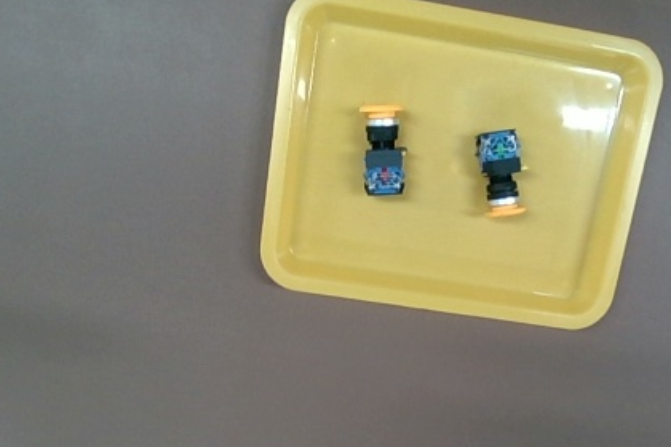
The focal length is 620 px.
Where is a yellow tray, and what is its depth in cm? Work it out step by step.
Pixel: (468, 72)
Edge pixels: (273, 131), (637, 191)
Span in the image = √((637 - 273)² + (191 - 131)²) = 369 px
Actual span ≈ 33.5 cm
Distance = focal length · actual span / span in the image = 620 · 33.5 / 369 = 56.3 cm
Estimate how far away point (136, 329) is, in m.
0.602
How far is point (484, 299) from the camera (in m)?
0.592
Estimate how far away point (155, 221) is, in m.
0.580
